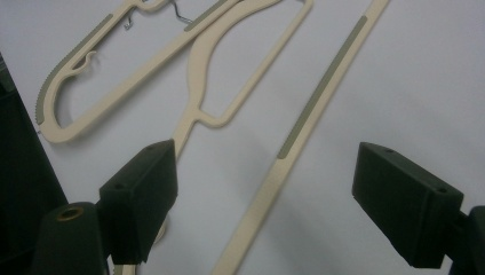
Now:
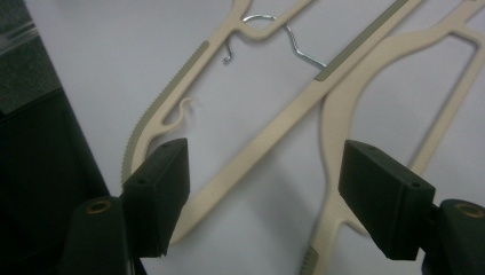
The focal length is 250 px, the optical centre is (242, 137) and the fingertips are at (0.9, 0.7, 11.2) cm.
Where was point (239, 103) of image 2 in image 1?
[133, 54]
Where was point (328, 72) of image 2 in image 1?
[194, 25]
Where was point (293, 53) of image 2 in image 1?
[177, 18]
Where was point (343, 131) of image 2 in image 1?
[203, 63]
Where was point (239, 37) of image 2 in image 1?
[138, 11]
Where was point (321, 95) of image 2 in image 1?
[187, 40]
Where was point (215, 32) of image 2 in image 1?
[118, 8]
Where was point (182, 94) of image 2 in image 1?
[90, 49]
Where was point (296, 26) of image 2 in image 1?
[181, 0]
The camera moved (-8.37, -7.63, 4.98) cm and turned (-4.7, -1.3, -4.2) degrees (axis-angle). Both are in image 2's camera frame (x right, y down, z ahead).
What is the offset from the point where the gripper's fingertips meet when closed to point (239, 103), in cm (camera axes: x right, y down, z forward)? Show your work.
In image 1: (133, 54)
Lens distortion: small
With the camera's turn undone = (133, 54) rotated by (4.7, 1.3, 4.2) degrees = (144, 24)
Shift in x = 144 − 239 = -95 px
Pixels from centre = 144 − 242 = -98 px
Depth = (focal length × move right − pixels from centre × move ahead) ÷ shift = (250 × (-8.37) − (-98) × 4.98) ÷ (-95) = (-2092.5 − (-488.04)) ÷ (-95) = -1604.46 ÷ (-95) = 16.9 cm
Right of the camera = (x − centre x) × depth ÷ focal length = (239 − 242) × 16.9 ÷ 250 = -0.2 cm
Down from the camera = (y − centre y) × depth ÷ focal length = (103 − 137) × 16.9 ÷ 250 = -2.3 cm
From the fingertips = (right, down, depth) − fingertips = (-0.2, -2.3, 16.9) − (0.9, 0.7, 11.2) = (-1.1, -3.0, 5.7) cm
Between the fingers? no
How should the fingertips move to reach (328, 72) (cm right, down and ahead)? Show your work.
In image 1: (194, 25)
Lens distortion: small
With the camera's turn undone = (194, 25) rotated by (4.7, 1.3, 4.2) degrees = (207, -3)
Shift in x = 207 − 328 = -121 px
Pixels from centre = 207 − 242 = -35 px
Depth = (focal length × move right − pixels from centre × move ahead) ÷ shift = (250 × (-8.37) − (-35) × 4.98) ÷ (-121) = (-2092.5 − (-174.3)) ÷ (-121) = -1918.2 ÷ (-121) = 15.9 cm
Right of the camera = (x − centre x) × depth ÷ focal length = (328 − 242) × 15.9 ÷ 250 = 5.5 cm
Down from the camera = (y − centre y) × depth ÷ focal length = (72 − 137) × 15.9 ÷ 250 = -4.1 cm
From the fingertips = (right, down, depth) − fingertips = (5.5, -4.1, 15.9) − (0.9, 0.7, 11.2) = (4.6, -4.8, 4.7) cm
Between the fingers? no
